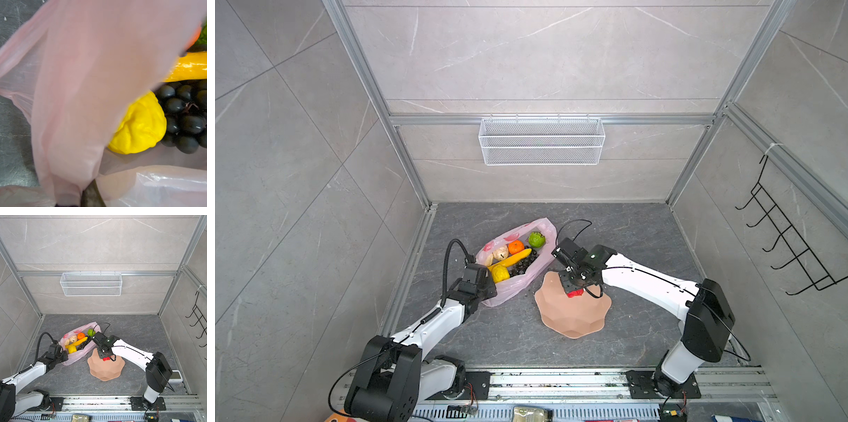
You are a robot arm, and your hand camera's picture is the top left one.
Which one's nearer, the point at column 193, row 109 or the point at column 138, row 107?
That would be the point at column 138, row 107.
What's the z-distance of the point at column 133, row 109 from the camera, in inches?
The depth is 4.4 in.
Depth-wise, the point at column 203, row 129 or the point at column 140, row 176: which comes first?
The point at column 140, row 176 is closest.
